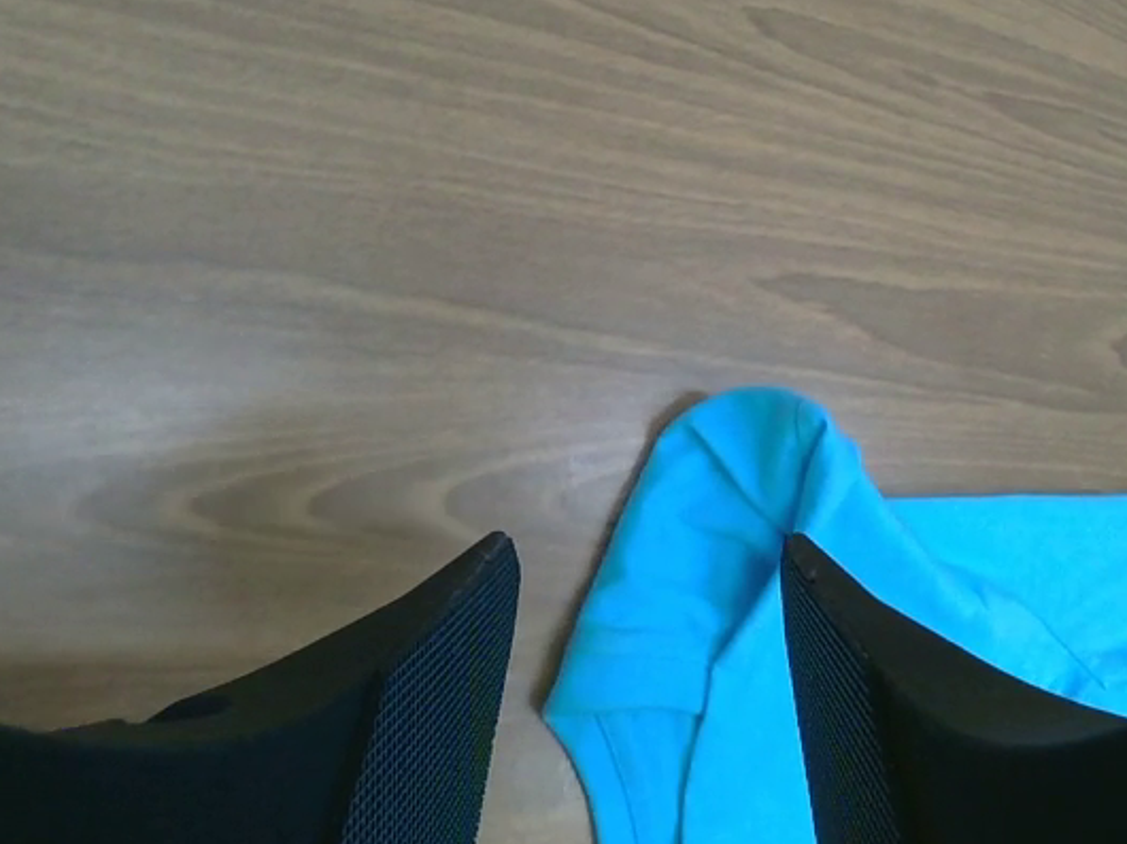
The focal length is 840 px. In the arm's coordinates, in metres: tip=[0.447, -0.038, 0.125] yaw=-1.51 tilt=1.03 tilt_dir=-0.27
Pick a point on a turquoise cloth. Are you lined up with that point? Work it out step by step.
Turquoise cloth: pixel (1125, 602)
Spot straight below the gripper: (489, 537)
Error right in the image ≈ 0.284 m
Error up in the image ≈ -0.035 m
Image right, in the arm's axes = (cos(yaw), sin(yaw)) = (cos(-1.51), sin(-1.51)) = (0.061, -0.998)
Image up, in the arm's axes = (-sin(yaw), cos(yaw)) = (0.998, 0.061)
Move = error right · image right + error up · image up = 0.284 · (0.061, -0.998) + (-0.035) · (0.998, 0.061) = (-0.018, -0.286) m
Goal = tip + move = (0.447, -0.038) + (-0.018, -0.286) = (0.429, -0.324) m
Distance to move = √((-0.018)² + (-0.286)²) = 0.287 m
Lined up (within 0.02 m)? 0.287 ≥ 0.02, so no
